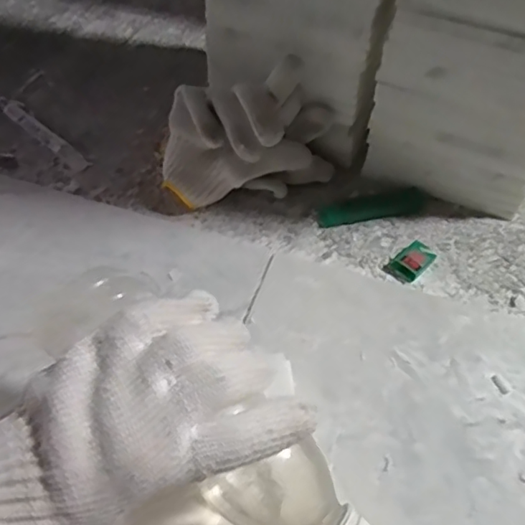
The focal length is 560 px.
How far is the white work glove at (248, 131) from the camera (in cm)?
52.2
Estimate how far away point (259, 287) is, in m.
0.46
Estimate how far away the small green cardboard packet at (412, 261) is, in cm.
49.0
